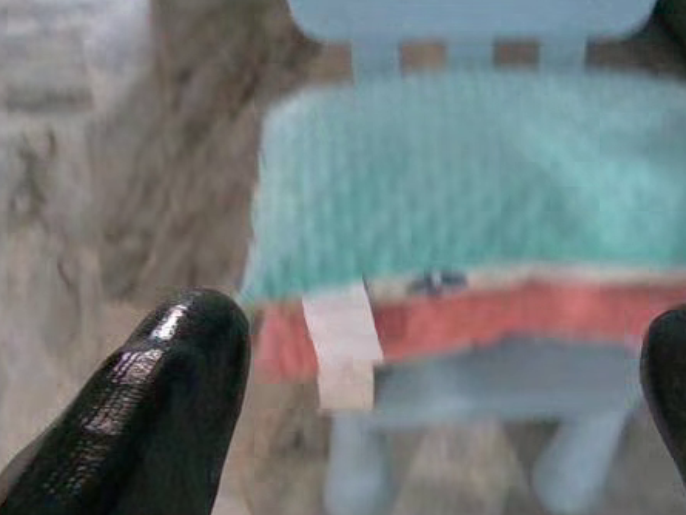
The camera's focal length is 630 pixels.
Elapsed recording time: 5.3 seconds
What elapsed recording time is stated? The stated elapsed recording time is 5.3 seconds.
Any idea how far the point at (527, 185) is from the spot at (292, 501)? 0.529 meters
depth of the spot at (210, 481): 0.090 meters
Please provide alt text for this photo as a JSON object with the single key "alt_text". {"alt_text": "A teal and coral fabric item with a white tag lies on a light blue chair, viewed between two black gripper fingers."}
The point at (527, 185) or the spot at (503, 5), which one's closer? The point at (527, 185)
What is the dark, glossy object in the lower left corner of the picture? A black gripper finger
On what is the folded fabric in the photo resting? The folded fabric is resting on a small light blue chair.
